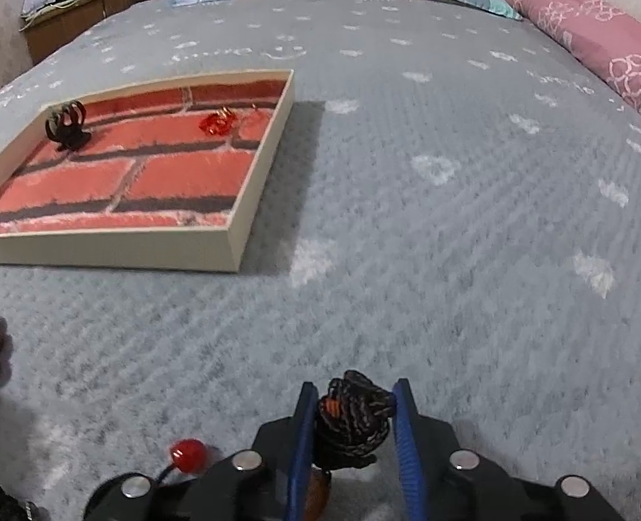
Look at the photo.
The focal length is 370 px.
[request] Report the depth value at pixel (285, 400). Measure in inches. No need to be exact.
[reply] 6
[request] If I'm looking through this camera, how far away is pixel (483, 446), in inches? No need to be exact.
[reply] 5
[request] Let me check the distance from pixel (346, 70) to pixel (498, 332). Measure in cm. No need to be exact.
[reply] 40
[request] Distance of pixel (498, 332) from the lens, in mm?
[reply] 177
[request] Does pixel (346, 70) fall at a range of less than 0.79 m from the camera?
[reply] yes
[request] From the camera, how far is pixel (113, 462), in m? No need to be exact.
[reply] 0.14
